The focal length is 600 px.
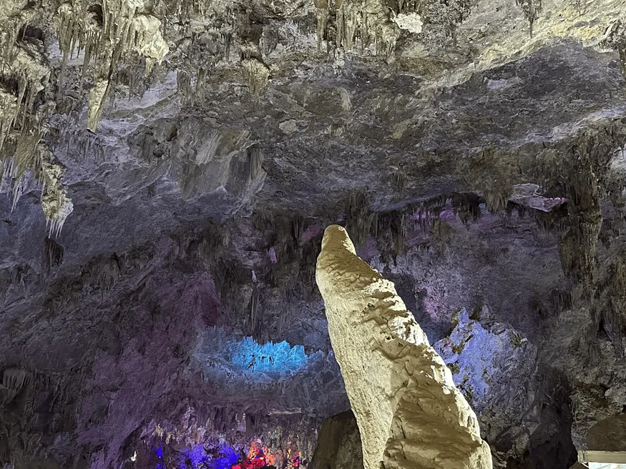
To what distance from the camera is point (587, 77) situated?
27.4ft

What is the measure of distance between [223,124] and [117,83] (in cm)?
204

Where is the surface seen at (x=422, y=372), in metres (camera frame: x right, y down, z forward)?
(0.69, 0.86, 3.65)

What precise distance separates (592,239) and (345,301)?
348 inches

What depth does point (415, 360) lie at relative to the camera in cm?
370

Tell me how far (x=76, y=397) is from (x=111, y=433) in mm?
2873

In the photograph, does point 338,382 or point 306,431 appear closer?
point 338,382

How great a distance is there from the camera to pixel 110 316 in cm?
1510

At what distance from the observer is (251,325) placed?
15270mm

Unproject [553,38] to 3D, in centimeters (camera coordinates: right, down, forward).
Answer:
(301, -245, 740)

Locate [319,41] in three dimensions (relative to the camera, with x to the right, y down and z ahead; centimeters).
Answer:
(8, -203, 639)

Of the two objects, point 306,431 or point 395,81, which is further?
point 306,431

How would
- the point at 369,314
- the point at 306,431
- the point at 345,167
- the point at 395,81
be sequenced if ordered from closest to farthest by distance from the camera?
the point at 369,314, the point at 395,81, the point at 345,167, the point at 306,431

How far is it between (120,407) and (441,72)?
14554mm

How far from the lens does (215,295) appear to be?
1590cm

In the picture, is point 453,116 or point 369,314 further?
point 453,116

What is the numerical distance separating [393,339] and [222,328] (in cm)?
1359

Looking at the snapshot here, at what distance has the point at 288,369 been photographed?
61.1 feet

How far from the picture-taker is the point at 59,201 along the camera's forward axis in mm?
9562

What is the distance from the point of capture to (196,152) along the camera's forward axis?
10327 mm

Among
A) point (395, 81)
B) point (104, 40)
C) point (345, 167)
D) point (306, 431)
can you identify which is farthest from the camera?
point (306, 431)

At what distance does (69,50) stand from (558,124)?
723 cm

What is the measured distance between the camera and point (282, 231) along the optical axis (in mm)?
13236
